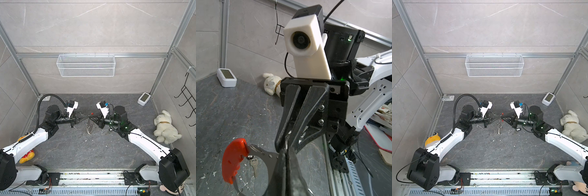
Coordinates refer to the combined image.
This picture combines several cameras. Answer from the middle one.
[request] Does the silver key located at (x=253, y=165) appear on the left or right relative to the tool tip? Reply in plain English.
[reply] Relative to the gripper, the silver key located at (x=253, y=165) is on the left.
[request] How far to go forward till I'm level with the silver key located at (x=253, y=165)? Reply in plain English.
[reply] The approach depth from the fingertips to the silver key located at (x=253, y=165) is about 15.4 centimeters.
